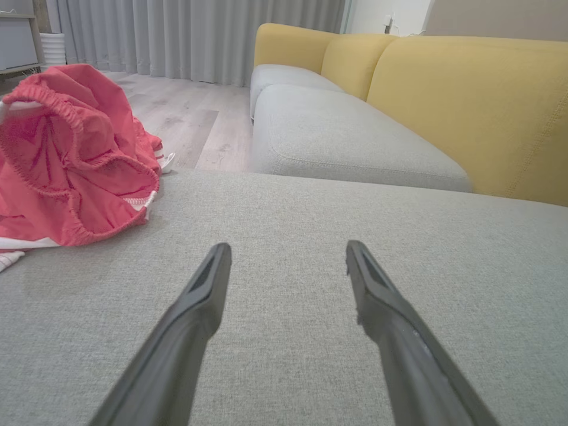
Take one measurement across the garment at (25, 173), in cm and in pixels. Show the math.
True span ≈ 12.4 cm
Opposite edges: (1, 100), (50, 246)
Apparent span = sqrt((50 - 1)^2 + (246 - 100)^2) = 154 px
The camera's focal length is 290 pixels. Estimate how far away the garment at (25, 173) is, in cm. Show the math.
Distance from the camera = focal length * true span / apparent span = 290 * 12.4 / 154 = 23.4 cm
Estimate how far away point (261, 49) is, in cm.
260.6
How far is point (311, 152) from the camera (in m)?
0.688
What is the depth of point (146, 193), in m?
0.306
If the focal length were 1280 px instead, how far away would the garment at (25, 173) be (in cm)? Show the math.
Distance from the camera = focal length * true span / apparent span = 1280 * 12.4 / 154 = 103.1 cm
